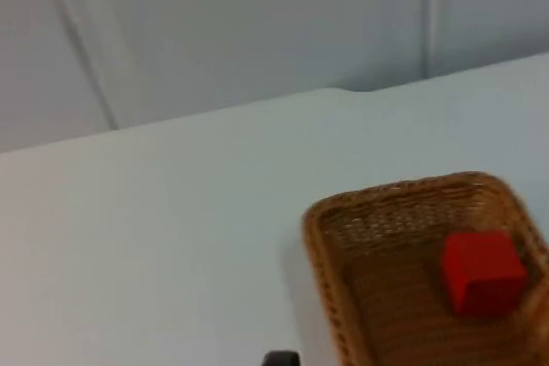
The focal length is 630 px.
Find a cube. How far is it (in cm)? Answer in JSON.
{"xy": [481, 272], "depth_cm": 49.7}
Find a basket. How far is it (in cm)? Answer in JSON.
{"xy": [323, 261], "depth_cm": 51.8}
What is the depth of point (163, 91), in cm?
75.6
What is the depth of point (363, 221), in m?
0.578
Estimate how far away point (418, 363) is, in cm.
50.5
